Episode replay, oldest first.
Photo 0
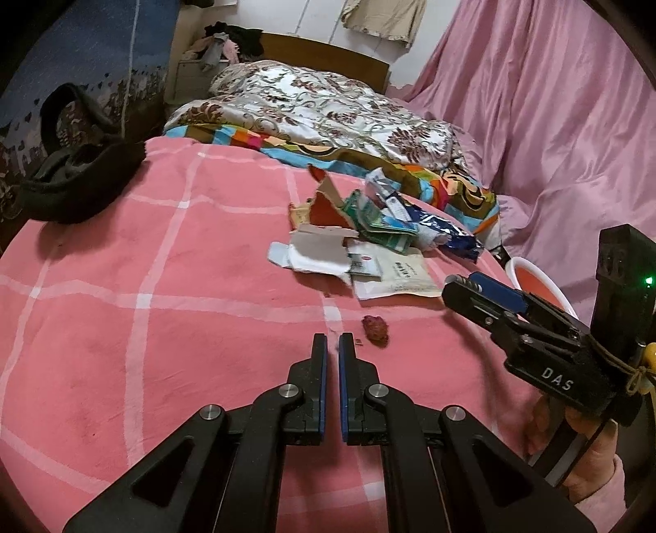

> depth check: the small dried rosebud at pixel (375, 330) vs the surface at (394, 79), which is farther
In this photo, of the small dried rosebud at pixel (375, 330) and the surface at (394, 79), the more distant one is the surface at (394, 79).
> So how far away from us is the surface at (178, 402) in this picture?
The surface at (178, 402) lies at roughly 0.088 m from the camera.
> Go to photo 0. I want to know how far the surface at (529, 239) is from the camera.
The range from the camera to the surface at (529, 239) is 0.642 m.
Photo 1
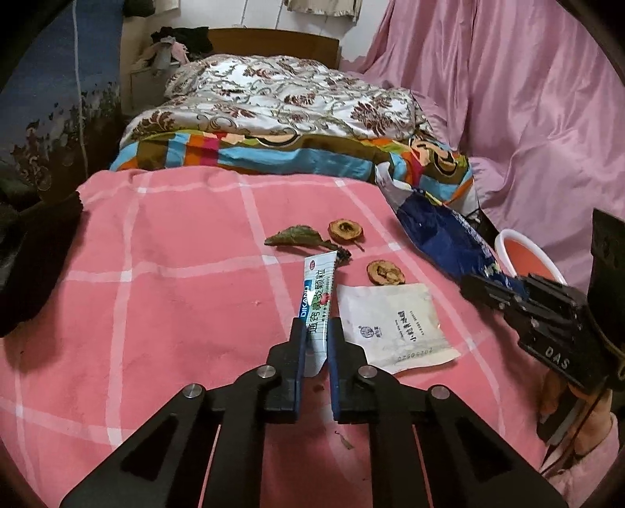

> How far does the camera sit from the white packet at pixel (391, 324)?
Judging by eye, the white packet at pixel (391, 324) is 0.132 m from the camera.
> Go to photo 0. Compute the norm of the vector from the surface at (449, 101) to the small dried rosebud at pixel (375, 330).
The distance separating the surface at (449, 101) and the small dried rosebud at pixel (375, 330) is roughly 1.719 m.
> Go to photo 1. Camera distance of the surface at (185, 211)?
The surface at (185, 211) lies at roughly 0.175 m from the camera.
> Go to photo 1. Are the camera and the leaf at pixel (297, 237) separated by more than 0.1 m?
yes
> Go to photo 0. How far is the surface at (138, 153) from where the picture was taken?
From where the picture was taken, the surface at (138, 153) is about 0.180 m away.
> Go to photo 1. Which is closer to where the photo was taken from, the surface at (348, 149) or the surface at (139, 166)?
Of the surface at (348, 149) and the surface at (139, 166), nearest the camera position is the surface at (139, 166).
